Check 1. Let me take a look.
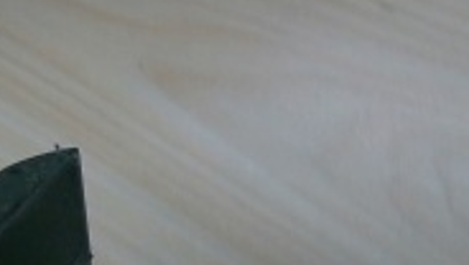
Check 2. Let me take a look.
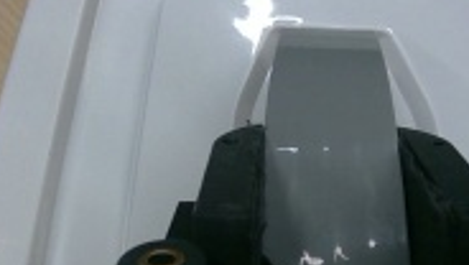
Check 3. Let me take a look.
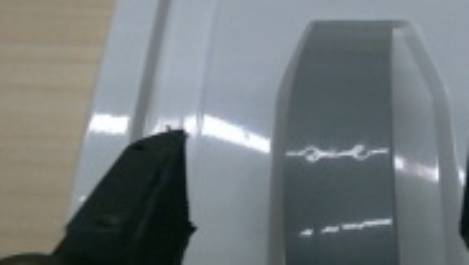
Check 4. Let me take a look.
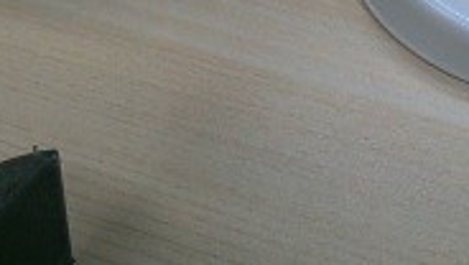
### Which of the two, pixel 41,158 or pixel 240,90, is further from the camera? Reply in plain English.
For pixel 41,158 versus pixel 240,90, the deeper object is pixel 240,90.

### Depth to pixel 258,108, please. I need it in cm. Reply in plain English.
Seen from the camera, pixel 258,108 lies at a depth of 11.2 cm.

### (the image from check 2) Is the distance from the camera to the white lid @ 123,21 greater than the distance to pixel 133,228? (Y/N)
Y

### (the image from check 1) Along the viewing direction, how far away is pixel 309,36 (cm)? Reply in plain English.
Measured from the camera, pixel 309,36 is 16.8 cm away.

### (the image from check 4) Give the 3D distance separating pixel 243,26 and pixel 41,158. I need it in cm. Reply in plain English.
The distance separating pixel 243,26 and pixel 41,158 is roughly 5.8 cm.

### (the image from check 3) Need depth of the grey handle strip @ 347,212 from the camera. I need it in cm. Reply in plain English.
Along the camera's viewing axis, the grey handle strip @ 347,212 is 11.6 cm out.

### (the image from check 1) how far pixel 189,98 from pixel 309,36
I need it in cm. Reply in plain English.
The straight-line distance between pixel 189,98 and pixel 309,36 is 4.1 cm.

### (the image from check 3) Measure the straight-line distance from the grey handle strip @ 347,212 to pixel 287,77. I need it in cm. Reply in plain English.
Pixel 287,77 lies at a distance from the grey handle strip @ 347,212 of about 6.0 cm.

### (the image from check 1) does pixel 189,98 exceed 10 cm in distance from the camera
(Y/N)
Y

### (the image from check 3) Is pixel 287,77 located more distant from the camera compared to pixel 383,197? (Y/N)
Y

